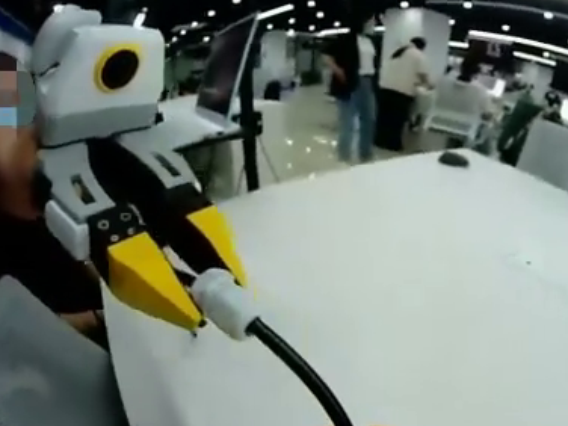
1. For the spot at pixel (466, 27) and the spot at pixel (314, 168), which is farther from the camera? Format: JSON
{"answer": "spot at pixel (466, 27)"}
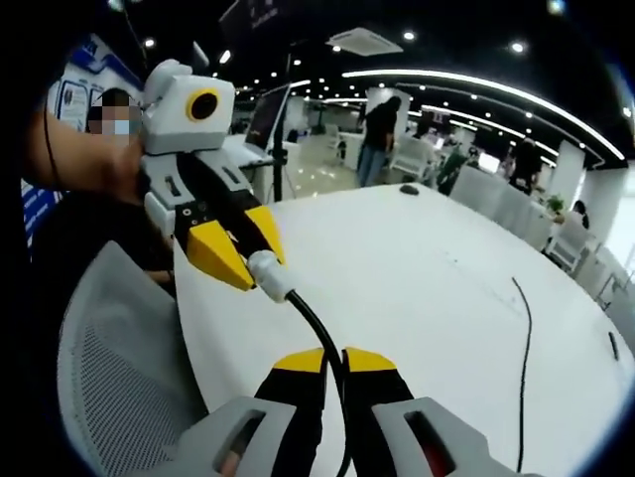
2. For the spot at pixel (430, 393) and the spot at pixel (179, 296), which is farther from the camera? Format: JSON
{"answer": "spot at pixel (179, 296)"}
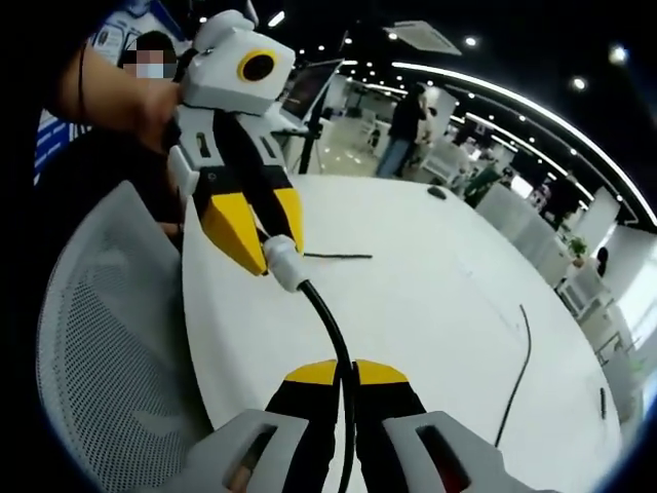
3. For the spot at pixel (348, 95) and the spot at pixel (442, 399), which is farther from the camera? Format: JSON
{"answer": "spot at pixel (348, 95)"}
